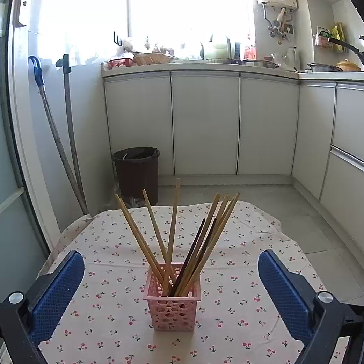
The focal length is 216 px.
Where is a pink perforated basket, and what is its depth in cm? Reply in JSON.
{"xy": [174, 309], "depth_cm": 27.3}
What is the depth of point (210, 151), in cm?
128.6
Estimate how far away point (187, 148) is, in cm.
128.5
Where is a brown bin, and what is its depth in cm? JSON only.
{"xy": [137, 175], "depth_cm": 107.3}
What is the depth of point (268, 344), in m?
0.257
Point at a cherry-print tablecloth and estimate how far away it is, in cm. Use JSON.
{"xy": [109, 332], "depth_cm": 29.8}
